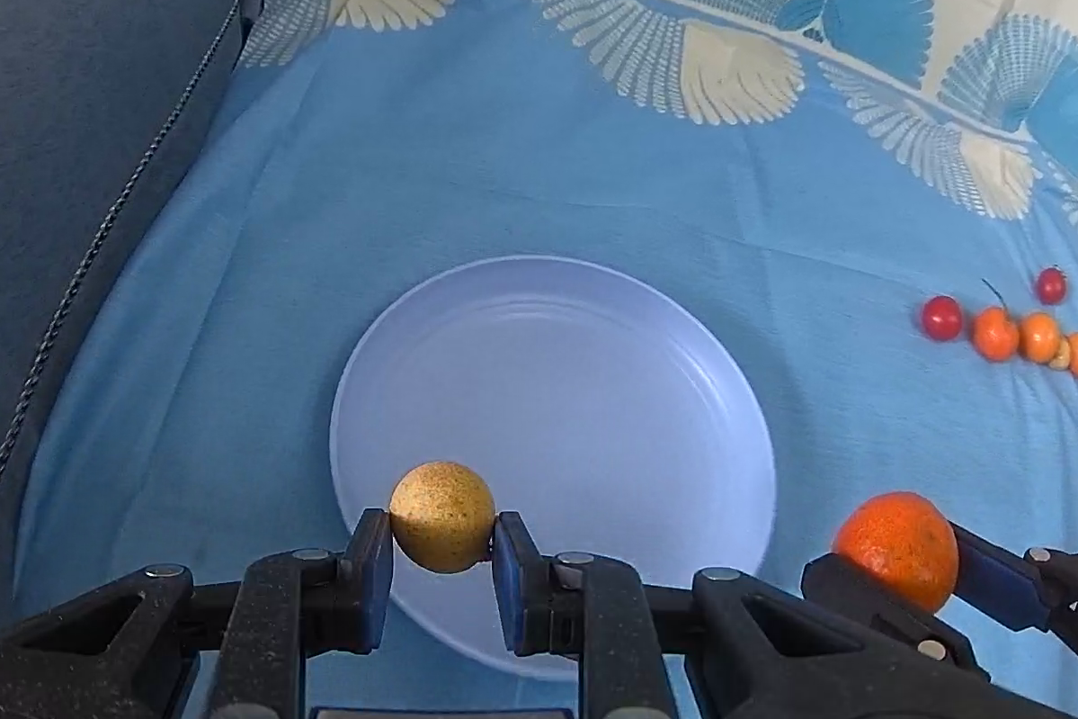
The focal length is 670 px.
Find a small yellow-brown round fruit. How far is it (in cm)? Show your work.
Position in the image: (441, 504)
Endpoints: (431, 570), (450, 461)
Apparent size = sqrt((450 - 431)^2 + (570 - 461)^2) = 111 px
Real size: about 2.5 cm
Distance = focal length * real size / apparent size = 670 * 2.5 / 111 = 15.1 cm
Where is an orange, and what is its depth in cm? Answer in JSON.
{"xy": [895, 536], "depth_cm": 13.7}
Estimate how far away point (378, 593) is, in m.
0.111
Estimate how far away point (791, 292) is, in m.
0.356
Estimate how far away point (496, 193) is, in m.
0.366
